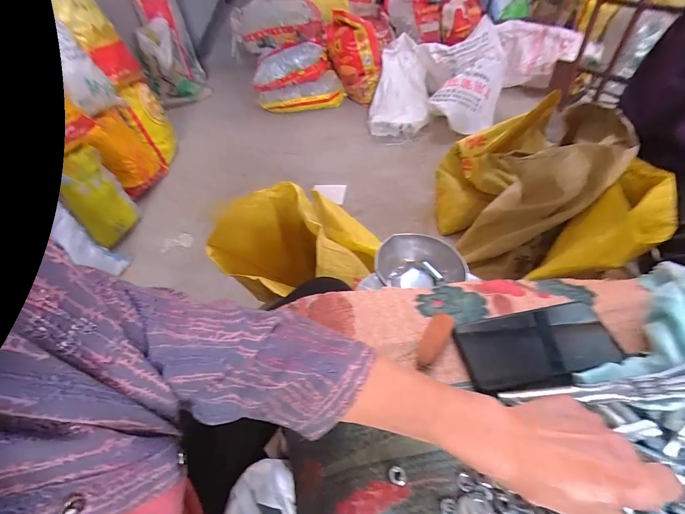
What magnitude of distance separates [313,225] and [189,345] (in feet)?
1.27

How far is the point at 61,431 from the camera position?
0.519 ft

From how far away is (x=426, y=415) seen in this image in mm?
245

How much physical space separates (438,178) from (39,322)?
3.980 feet

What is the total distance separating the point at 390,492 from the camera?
0.904 ft

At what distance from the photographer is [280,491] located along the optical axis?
0.38 m

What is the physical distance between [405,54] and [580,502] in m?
1.75

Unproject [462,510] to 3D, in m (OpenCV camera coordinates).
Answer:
(0.102, 0.215, 0.266)

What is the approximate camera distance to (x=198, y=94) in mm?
1576

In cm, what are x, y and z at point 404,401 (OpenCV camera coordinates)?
(4.9, 11.6, 25.2)

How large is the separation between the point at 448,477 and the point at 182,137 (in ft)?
6.28

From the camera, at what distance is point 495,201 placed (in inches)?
34.89

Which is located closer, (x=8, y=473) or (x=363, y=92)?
(x=8, y=473)

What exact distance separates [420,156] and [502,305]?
4.028 feet

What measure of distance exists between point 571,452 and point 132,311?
0.32 meters

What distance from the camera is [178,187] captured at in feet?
4.34

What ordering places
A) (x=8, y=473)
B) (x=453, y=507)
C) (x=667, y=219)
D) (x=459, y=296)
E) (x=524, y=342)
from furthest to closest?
1. (x=667, y=219)
2. (x=459, y=296)
3. (x=524, y=342)
4. (x=453, y=507)
5. (x=8, y=473)

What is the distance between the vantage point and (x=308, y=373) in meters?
0.25

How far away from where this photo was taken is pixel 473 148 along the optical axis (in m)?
1.08

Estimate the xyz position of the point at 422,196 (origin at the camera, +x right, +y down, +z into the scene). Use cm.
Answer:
(35.8, -27.0, 140.2)

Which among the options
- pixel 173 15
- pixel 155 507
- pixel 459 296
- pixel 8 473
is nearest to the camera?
pixel 8 473

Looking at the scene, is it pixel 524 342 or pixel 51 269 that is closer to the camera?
pixel 51 269

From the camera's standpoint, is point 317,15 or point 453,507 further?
point 317,15
